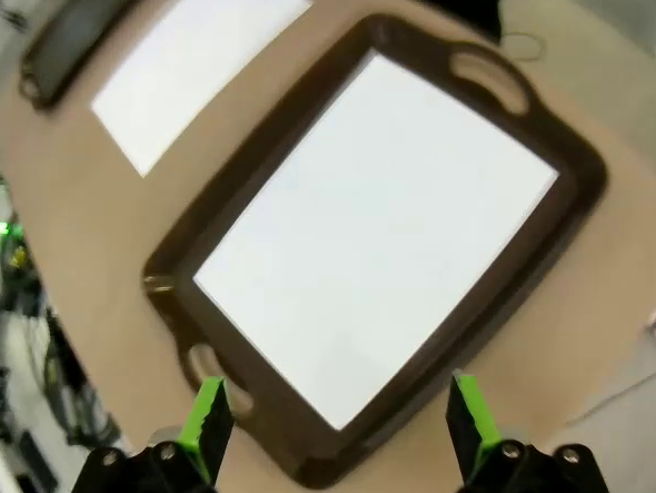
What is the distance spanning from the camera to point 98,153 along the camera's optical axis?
1.647 feet

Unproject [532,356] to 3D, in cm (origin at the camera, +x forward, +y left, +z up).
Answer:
(30.4, -17.4, -9.3)

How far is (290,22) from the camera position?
1.447 ft

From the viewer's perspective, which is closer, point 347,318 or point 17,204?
point 347,318

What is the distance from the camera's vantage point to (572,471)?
0.08 m

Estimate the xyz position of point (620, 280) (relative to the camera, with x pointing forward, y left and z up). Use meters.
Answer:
(0.291, -0.261, -0.028)

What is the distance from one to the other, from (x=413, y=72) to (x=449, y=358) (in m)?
0.28

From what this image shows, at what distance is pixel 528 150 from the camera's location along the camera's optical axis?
0.33 meters

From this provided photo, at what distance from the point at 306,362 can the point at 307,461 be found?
3.77 inches

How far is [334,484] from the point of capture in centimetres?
32.4

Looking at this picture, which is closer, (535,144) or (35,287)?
(535,144)

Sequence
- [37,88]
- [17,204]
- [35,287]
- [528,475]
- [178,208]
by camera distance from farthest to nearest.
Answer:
[35,287], [37,88], [17,204], [178,208], [528,475]

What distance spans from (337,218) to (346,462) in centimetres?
22.5

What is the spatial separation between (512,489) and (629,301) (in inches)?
12.10

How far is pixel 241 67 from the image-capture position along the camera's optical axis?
449 millimetres

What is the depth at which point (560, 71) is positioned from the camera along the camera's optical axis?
1169 mm

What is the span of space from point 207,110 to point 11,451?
915mm

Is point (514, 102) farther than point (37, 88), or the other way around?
point (37, 88)

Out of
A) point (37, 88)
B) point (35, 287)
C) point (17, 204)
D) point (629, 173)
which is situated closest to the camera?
point (629, 173)

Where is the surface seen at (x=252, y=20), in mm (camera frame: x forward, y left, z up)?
(460, 98, 294)

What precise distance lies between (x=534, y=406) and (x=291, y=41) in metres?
0.46

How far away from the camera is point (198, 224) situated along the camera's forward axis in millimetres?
409

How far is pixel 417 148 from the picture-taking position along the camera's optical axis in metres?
0.36
